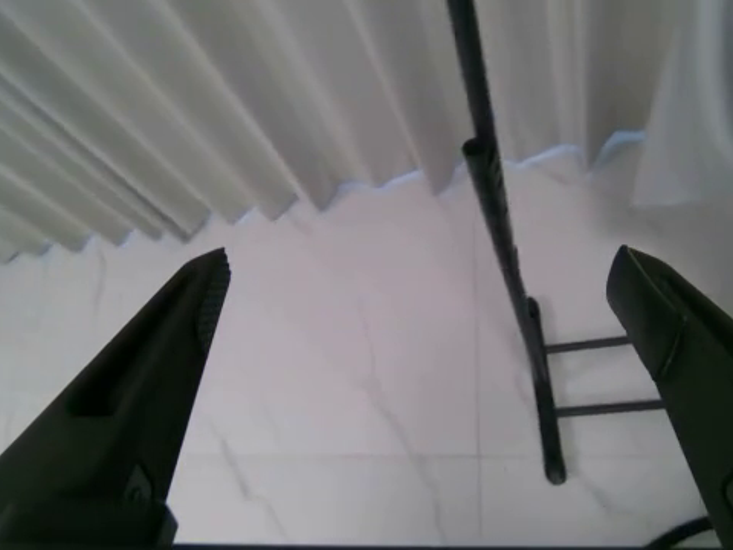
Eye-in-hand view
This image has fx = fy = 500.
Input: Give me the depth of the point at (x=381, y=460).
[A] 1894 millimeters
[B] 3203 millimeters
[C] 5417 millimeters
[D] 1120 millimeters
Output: [D]
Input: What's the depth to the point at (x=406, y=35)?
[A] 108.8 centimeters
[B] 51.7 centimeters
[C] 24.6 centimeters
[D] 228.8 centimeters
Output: [A]
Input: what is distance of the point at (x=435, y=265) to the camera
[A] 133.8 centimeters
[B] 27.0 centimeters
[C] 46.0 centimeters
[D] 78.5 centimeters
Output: [A]
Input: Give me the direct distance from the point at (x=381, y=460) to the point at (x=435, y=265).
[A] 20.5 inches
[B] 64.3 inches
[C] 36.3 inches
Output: [A]
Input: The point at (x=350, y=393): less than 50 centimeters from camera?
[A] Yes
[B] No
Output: [B]
